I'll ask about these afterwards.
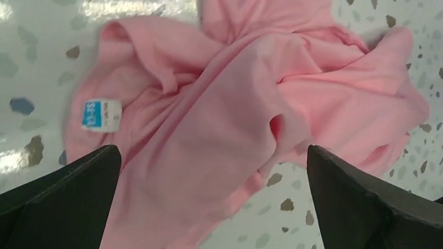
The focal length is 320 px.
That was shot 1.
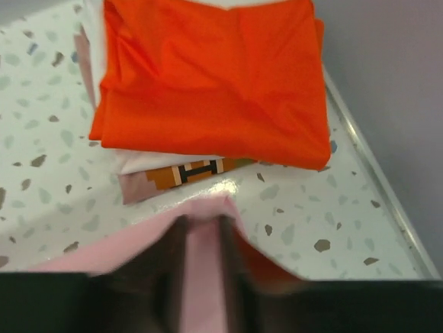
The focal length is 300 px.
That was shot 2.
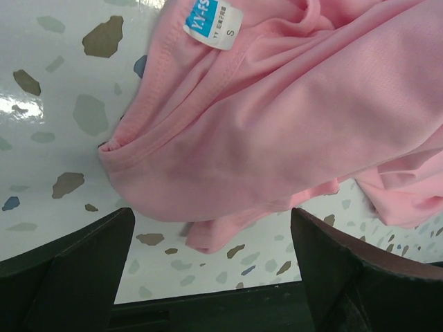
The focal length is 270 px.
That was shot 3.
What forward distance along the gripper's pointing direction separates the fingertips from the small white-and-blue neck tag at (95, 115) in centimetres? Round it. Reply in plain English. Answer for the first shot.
Projected onto the approach axis, the distance from the fingertips to the small white-and-blue neck tag at (95, 115) comes to 7 cm.
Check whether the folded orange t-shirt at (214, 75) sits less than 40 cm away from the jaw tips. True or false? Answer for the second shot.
True
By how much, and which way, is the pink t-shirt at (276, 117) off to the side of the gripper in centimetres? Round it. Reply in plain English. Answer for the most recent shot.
In the left-right direction, the pink t-shirt at (276, 117) is displaced from the claw by 4 cm to the right.
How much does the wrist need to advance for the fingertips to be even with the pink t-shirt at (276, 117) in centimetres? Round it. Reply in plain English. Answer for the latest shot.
The forward distance from the fingertips along the approach axis to the pink t-shirt at (276, 117) is 4 cm.
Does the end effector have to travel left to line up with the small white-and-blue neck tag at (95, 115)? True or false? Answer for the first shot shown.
True
